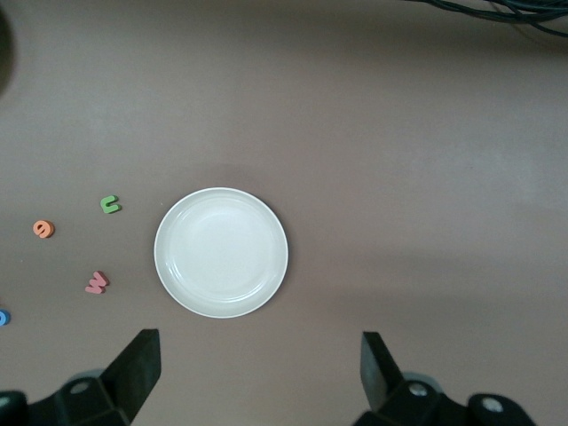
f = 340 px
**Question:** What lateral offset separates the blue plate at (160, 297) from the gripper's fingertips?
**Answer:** no blue plate visible

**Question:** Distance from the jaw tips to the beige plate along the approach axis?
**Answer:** 365 millimetres

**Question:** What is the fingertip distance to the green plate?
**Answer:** no green plate in this image

